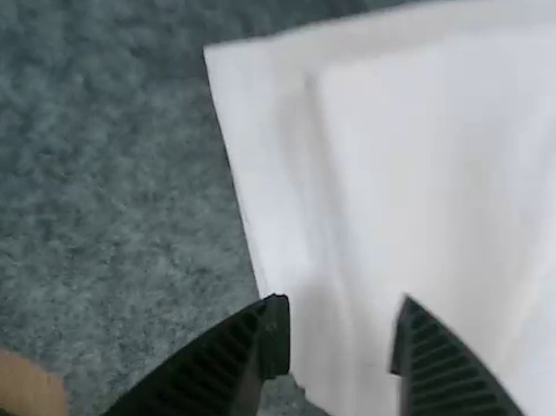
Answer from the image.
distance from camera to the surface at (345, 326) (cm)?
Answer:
16.2
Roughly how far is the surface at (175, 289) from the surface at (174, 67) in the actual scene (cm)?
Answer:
6.4
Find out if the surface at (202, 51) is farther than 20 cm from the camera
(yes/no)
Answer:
no
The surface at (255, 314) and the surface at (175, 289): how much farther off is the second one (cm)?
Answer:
3.7
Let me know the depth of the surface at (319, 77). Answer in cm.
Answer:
13.5
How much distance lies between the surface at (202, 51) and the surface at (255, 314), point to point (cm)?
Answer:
6.6
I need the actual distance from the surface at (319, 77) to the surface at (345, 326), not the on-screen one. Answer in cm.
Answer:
7.6
